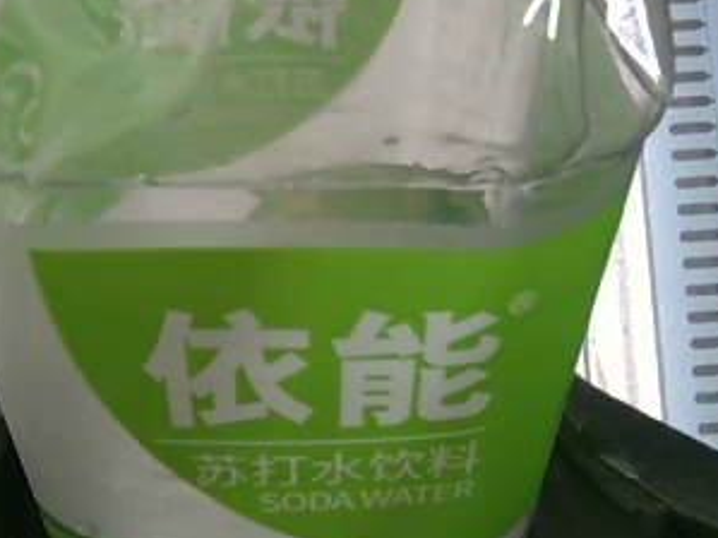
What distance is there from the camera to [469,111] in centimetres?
6.5

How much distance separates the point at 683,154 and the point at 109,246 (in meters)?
0.369

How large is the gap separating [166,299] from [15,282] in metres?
0.012

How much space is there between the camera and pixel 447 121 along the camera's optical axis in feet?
0.213

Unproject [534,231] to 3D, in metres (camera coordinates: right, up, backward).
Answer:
(0.012, 0.003, -0.066)

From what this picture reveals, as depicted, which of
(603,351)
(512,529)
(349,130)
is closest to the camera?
(349,130)

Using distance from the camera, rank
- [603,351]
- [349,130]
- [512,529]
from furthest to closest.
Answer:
[603,351] → [512,529] → [349,130]

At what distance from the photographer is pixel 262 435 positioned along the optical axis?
7.6 centimetres

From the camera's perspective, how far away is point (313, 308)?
0.067m

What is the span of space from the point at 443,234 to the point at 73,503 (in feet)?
0.147

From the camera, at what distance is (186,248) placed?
0.210 ft

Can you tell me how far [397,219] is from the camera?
6.4cm

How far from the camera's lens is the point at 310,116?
6.5 cm

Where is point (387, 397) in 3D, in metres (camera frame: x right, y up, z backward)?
(0.002, -0.010, -0.074)

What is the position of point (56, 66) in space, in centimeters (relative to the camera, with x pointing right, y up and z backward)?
(-2.2, 1.5, -6.6)

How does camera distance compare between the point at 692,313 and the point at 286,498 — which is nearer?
the point at 286,498

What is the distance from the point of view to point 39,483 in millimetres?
88

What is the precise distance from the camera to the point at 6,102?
2.59 inches

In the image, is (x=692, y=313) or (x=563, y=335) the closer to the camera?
(x=563, y=335)

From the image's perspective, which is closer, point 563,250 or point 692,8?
point 563,250

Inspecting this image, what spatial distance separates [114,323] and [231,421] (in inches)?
0.50

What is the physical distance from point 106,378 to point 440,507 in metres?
0.032
